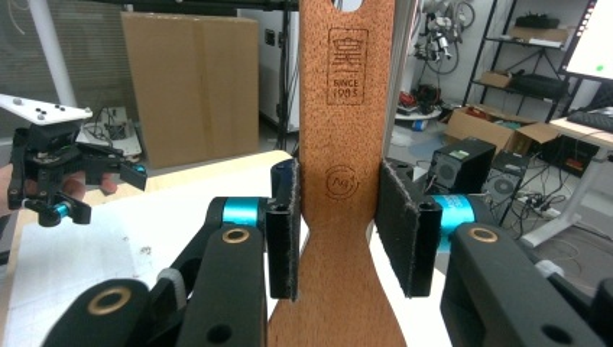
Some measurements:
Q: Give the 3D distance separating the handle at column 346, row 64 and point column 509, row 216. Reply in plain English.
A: The 3D distance between the handle at column 346, row 64 and point column 509, row 216 comes to 2026 millimetres.
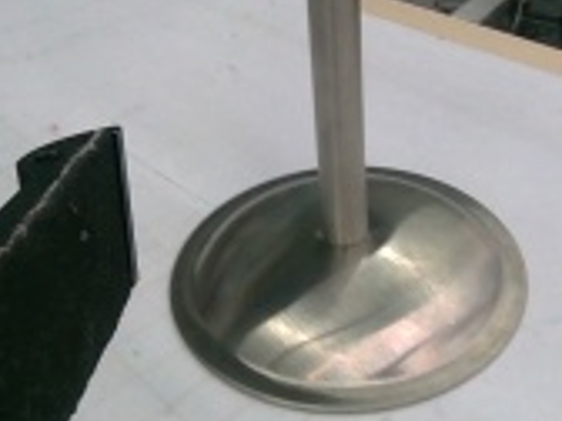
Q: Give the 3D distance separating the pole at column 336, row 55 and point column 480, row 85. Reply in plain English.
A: The 3D distance between the pole at column 336, row 55 and point column 480, row 85 comes to 221 millimetres.
